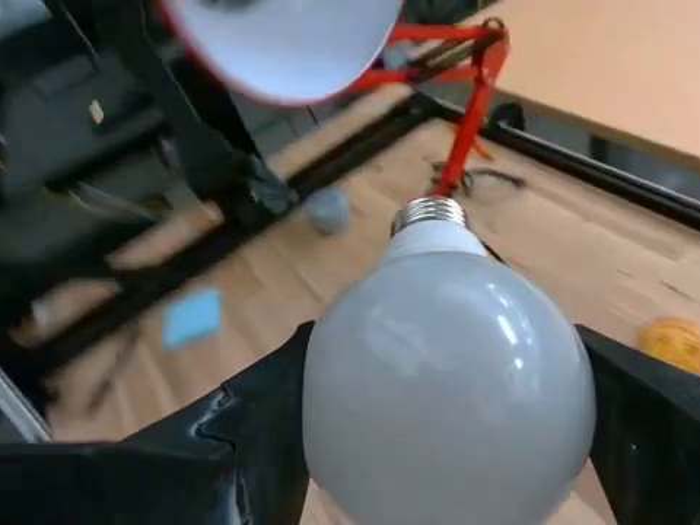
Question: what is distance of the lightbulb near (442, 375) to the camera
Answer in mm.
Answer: Looks like 77 millimetres.

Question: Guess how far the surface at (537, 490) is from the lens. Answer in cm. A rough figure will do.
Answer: 8 centimetres from the camera.

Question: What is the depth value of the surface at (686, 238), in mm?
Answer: 487 millimetres or so.

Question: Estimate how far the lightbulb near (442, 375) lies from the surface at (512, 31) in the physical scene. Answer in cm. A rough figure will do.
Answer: Roughly 114 centimetres.

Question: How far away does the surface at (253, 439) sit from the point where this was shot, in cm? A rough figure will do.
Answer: It's roughly 7 centimetres from the lens.

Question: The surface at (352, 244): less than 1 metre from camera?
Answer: Yes

